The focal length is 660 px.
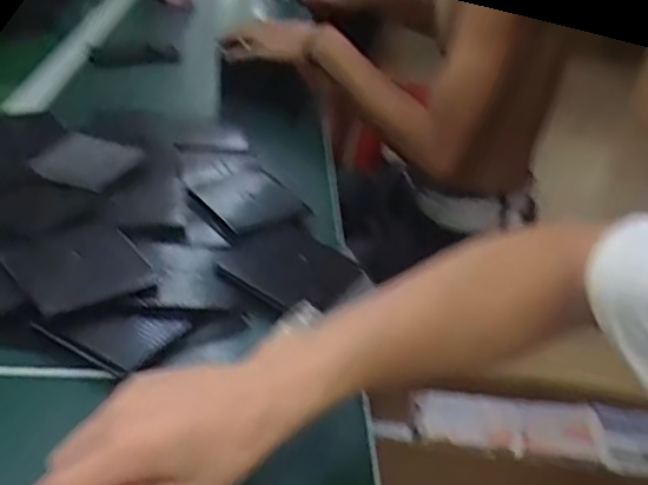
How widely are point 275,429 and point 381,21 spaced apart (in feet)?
2.522

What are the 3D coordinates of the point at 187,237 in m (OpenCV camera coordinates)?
(-0.138, -0.005, 0.670)

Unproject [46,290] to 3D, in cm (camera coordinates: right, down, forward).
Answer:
(-21.8, 3.7, 52.0)

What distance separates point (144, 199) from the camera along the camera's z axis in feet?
2.260

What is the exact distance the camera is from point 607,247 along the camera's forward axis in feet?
1.334

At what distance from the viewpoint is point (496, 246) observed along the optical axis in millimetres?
499

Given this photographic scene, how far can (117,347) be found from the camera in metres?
0.498

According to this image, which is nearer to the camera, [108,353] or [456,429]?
[108,353]

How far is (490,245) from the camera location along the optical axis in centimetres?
50.2

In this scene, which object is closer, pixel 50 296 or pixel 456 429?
pixel 50 296

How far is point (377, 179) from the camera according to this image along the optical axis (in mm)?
1114

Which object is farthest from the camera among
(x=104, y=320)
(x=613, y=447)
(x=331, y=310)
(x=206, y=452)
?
(x=613, y=447)

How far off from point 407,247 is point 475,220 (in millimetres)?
288

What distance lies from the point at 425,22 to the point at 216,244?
40.7 centimetres

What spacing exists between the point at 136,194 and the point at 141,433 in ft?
1.304

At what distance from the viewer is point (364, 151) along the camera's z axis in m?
1.085

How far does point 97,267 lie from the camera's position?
54.9 cm

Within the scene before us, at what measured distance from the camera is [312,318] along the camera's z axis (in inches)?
18.15

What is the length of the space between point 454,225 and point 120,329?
24.36 inches

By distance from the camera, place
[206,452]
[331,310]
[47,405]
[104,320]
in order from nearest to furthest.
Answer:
[206,452], [47,405], [104,320], [331,310]

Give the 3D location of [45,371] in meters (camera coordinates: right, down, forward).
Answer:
(-0.204, 0.094, 0.485)

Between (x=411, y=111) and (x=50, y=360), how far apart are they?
0.532m

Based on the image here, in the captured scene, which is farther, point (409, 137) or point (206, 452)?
point (409, 137)
